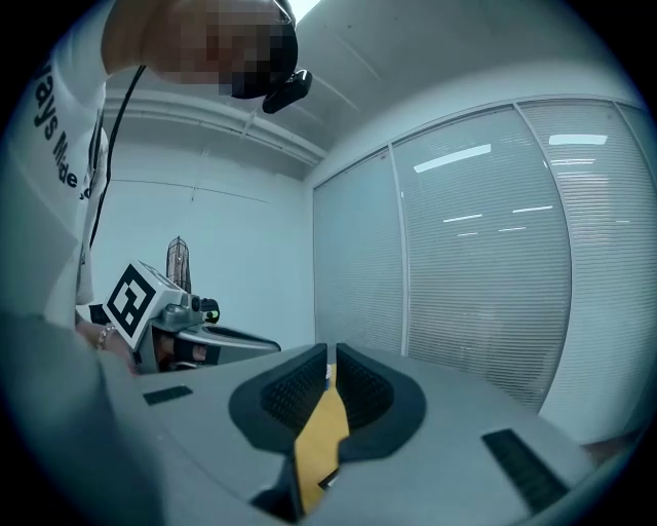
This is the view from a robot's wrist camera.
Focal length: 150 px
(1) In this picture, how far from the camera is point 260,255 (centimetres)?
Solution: 169 centimetres
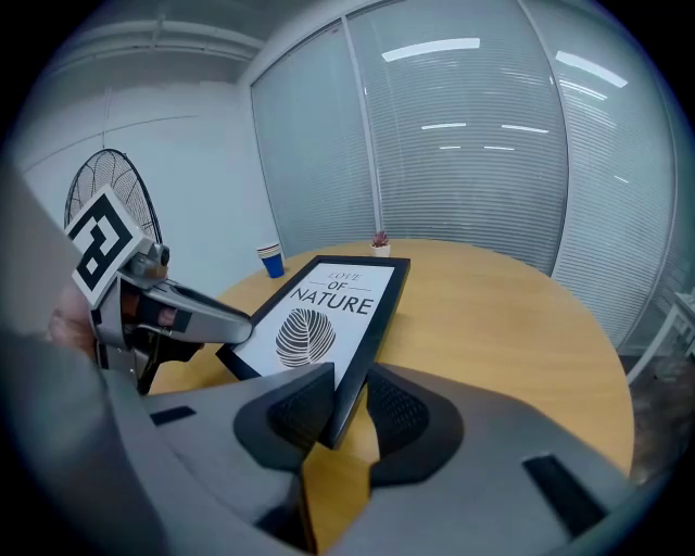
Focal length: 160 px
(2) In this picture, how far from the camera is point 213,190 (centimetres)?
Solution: 114 centimetres
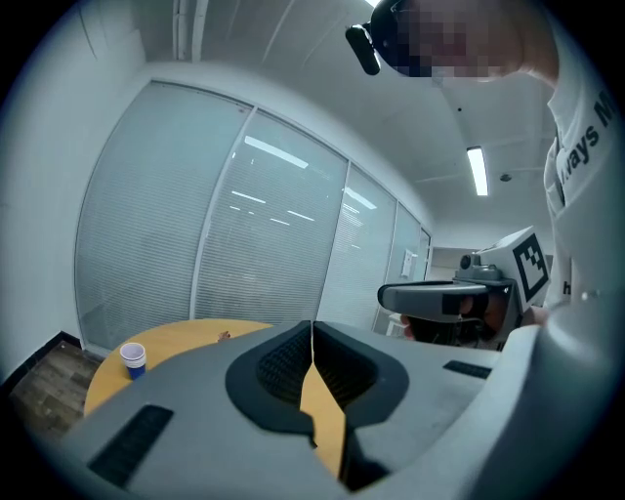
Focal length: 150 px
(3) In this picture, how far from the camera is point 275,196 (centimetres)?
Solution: 115 centimetres
